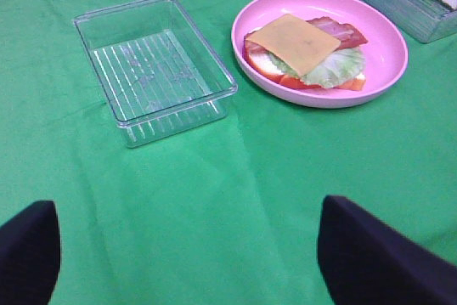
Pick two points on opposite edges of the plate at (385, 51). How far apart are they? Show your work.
Real span ~ 20.7 cm
Opposite edges: (232, 31), (406, 66)
Span in the image = sqrt((406 - 232)**2 + (66 - 31)**2) = 177 px
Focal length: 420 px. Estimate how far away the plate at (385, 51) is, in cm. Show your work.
Depth = focal length * real span / span in the image = 420 * 20.7 / 177 = 49.1 cm
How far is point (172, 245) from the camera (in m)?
0.374
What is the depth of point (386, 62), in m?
0.519
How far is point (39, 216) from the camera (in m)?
0.105
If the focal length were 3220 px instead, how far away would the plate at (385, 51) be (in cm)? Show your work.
Depth = focal length * real span / span in the image = 3220 * 20.7 / 177 = 376.6 cm
